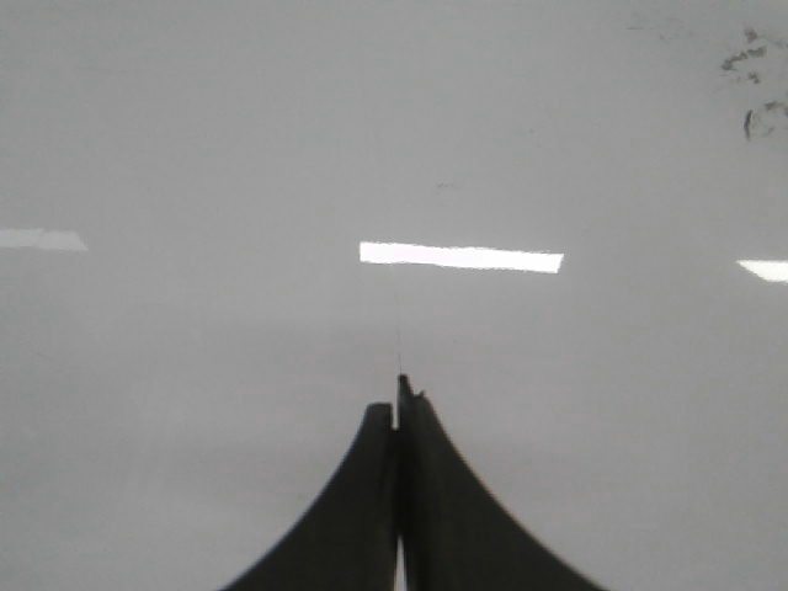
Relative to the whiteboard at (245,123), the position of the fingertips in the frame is lower.
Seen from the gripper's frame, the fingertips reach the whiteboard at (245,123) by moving 3.2 inches left, 1.4 inches up and 9.2 inches forward.
